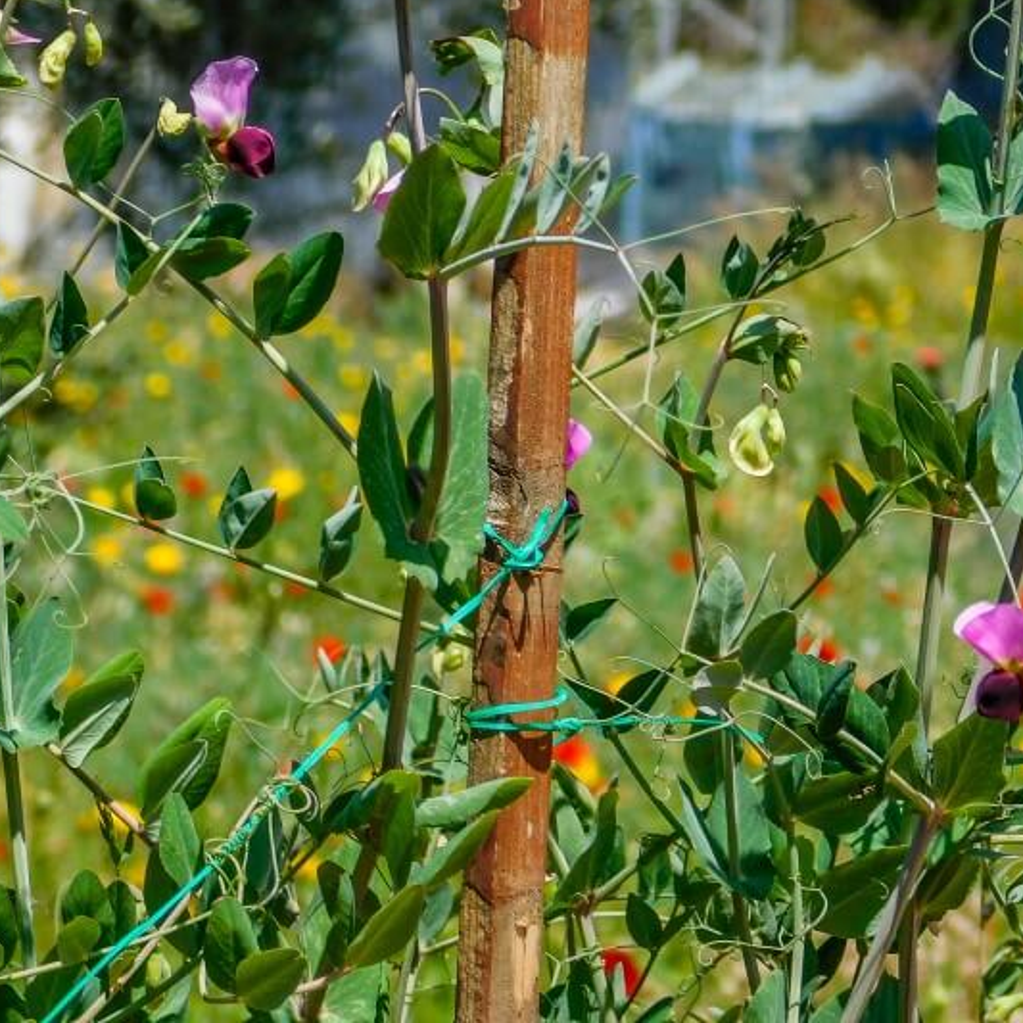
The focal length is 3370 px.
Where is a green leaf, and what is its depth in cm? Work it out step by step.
Position in the image: (27, 674)
Edges: (14, 751), (35, 605)
Span in pixels = sqrt((35 - 14)**2 + (751 - 605)**2) = 148 px
True span ~ 3.9 cm
Depth = focal length * true span / span in pixels = 3370 * 3.9 / 148 = 88.8 cm
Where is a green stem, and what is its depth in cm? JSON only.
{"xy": [2, 582], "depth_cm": 87.8}
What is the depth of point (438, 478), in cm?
85.7
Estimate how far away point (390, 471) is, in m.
0.860
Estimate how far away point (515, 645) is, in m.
0.901
